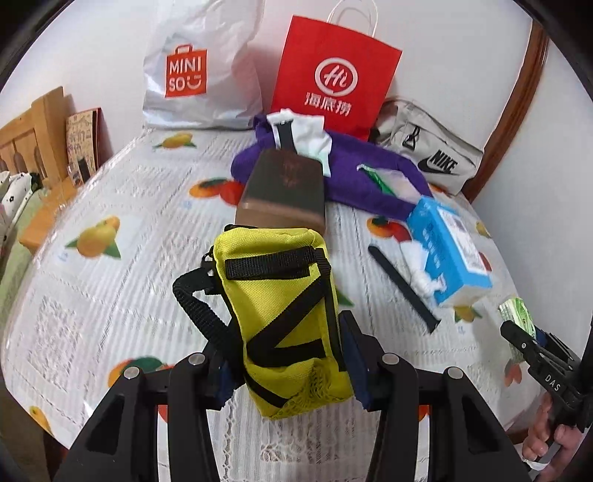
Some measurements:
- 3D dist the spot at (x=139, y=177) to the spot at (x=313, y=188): 25.0 centimeters
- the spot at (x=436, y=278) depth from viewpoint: 25.4 centimeters
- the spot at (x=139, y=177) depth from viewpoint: 26.0 centimeters
